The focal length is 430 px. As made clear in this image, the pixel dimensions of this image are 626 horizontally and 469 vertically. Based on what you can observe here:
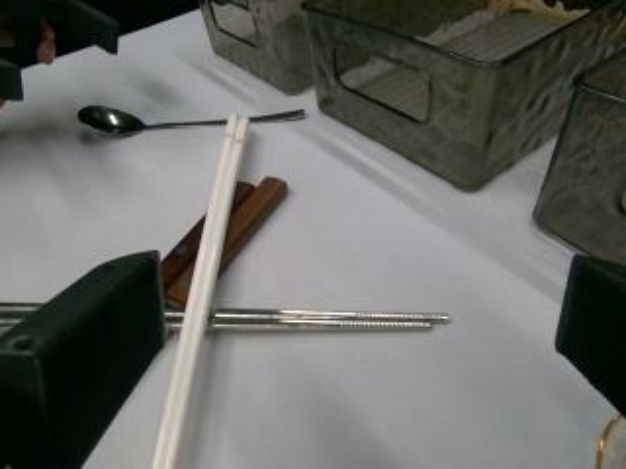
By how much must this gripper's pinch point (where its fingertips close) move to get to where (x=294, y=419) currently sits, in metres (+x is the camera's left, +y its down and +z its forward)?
(0.017, 0.066, 0.055)

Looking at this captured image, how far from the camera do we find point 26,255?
0.260 metres

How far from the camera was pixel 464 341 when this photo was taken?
0.179 m

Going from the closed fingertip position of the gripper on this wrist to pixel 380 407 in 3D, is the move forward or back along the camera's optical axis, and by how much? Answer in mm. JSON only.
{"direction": "forward", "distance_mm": 53}

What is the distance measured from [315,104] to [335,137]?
53 millimetres

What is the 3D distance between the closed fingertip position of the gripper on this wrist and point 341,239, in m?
0.118

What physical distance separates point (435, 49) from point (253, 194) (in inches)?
4.88

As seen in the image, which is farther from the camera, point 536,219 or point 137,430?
point 536,219

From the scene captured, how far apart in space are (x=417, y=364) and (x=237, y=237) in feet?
0.371

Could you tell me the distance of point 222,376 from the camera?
0.607ft

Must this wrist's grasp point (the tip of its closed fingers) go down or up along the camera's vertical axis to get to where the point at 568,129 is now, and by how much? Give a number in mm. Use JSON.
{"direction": "up", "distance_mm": 50}

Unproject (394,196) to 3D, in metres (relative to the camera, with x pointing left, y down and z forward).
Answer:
(-0.047, -0.022, 0.248)

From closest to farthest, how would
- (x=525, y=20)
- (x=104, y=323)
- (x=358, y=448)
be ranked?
(x=104, y=323), (x=358, y=448), (x=525, y=20)

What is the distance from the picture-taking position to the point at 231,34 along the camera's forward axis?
0.384 meters

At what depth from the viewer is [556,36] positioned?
0.201 metres

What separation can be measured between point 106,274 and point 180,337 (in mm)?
119

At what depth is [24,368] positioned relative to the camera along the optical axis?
56mm

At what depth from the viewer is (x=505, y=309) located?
186 millimetres

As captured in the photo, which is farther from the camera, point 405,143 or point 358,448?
point 405,143

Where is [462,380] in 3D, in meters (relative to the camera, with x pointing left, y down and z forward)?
(-0.059, 0.058, 0.168)

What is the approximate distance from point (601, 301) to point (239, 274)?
0.172m

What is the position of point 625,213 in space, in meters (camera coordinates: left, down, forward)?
(-0.128, -0.008, 0.172)

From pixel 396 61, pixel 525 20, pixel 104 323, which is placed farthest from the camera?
pixel 525 20

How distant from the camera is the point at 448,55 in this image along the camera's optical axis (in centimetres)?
19.8

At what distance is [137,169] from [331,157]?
0.464 feet

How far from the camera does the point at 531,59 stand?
199mm

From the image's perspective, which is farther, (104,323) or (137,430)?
(137,430)
